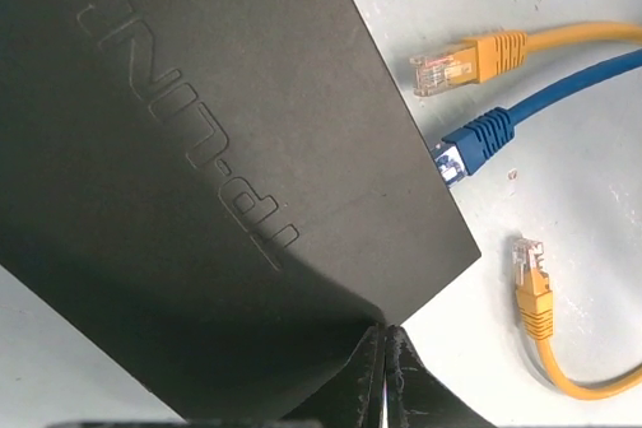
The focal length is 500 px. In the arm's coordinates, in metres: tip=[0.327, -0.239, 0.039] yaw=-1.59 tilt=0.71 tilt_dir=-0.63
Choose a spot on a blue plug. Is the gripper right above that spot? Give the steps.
Blue plug: pixel (469, 143)
Spot straight below the gripper: (367, 323)
Offset right in the image ≈ 0.041 m
Offset up in the image ≈ 0.054 m
Image right, in the arm's axes = (cos(yaw), sin(yaw)) = (cos(-1.59), sin(-1.59)) = (-0.019, -1.000)
Image up, in the arm's axes = (-sin(yaw), cos(yaw)) = (1.000, -0.019)
Move = offset right · image right + offset up · image up = 0.041 · (-0.019, -1.000) + 0.054 · (1.000, -0.019) = (0.053, -0.042) m
New position = tip + move = (0.327, -0.239) + (0.053, -0.042) = (0.380, -0.281) m
Distance to move = √(0.053² + (-0.042)²) = 0.068 m
Lined up (within 0.02 m)? 0.068 ≥ 0.02, so no
